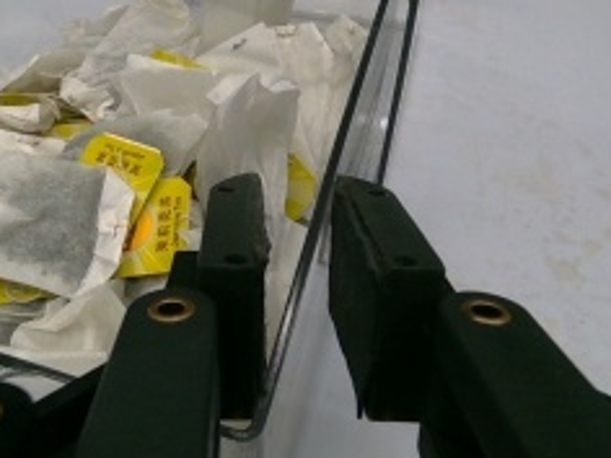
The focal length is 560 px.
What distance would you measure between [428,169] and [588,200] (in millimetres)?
66

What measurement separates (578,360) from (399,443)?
0.07 m

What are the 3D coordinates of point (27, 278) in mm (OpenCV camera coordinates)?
(-61, 11, 119)

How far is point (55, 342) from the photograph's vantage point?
11.4 centimetres

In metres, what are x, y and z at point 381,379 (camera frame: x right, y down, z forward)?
(0.010, 0.020, 0.079)

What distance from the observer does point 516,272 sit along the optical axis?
0.22 meters

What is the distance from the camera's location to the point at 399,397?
8.1 cm

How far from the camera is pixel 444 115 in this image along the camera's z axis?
11.07 inches

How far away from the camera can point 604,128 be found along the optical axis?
0.912 ft

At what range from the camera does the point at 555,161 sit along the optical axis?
26.1cm

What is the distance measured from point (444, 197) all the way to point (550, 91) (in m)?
0.10

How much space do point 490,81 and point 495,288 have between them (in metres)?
0.14

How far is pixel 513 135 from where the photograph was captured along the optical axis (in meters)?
0.27

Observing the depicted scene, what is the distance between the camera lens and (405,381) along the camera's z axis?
0.262 feet

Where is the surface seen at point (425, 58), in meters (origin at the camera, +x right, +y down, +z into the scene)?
(0.066, -0.095, 0.315)

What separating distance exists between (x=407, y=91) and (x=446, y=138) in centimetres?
4.0

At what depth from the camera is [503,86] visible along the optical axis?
29.8cm
